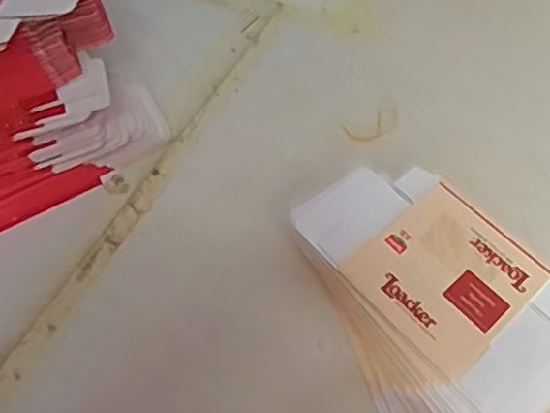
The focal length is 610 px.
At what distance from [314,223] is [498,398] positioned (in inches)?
6.37

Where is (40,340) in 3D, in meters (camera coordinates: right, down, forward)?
(-0.149, 0.088, 0.450)

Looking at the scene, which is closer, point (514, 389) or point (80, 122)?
point (514, 389)

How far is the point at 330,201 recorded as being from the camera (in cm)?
42.5

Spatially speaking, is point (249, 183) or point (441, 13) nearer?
point (249, 183)

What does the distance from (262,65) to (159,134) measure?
10.9 centimetres

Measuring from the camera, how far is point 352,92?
50.7 centimetres

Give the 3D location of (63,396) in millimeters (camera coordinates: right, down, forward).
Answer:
(-127, 118, 426)

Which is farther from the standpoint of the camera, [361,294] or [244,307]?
[244,307]

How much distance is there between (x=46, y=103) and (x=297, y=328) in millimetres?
243

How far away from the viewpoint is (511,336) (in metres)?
0.35

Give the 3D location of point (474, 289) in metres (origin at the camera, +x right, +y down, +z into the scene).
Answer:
(0.126, 0.053, 0.369)

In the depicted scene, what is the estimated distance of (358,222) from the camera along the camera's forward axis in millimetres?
409

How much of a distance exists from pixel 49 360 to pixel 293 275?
0.17 metres

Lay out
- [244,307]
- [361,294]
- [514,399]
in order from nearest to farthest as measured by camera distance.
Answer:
[514,399], [361,294], [244,307]

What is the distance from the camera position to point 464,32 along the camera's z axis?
519 millimetres

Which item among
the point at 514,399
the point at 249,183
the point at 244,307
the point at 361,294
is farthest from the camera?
the point at 249,183

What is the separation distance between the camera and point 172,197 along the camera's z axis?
0.48 meters

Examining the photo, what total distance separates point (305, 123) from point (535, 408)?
0.911 ft

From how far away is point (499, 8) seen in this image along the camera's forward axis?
52.2cm

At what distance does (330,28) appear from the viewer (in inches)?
21.75

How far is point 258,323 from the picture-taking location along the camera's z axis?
1.374ft

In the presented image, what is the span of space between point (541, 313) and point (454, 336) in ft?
0.19
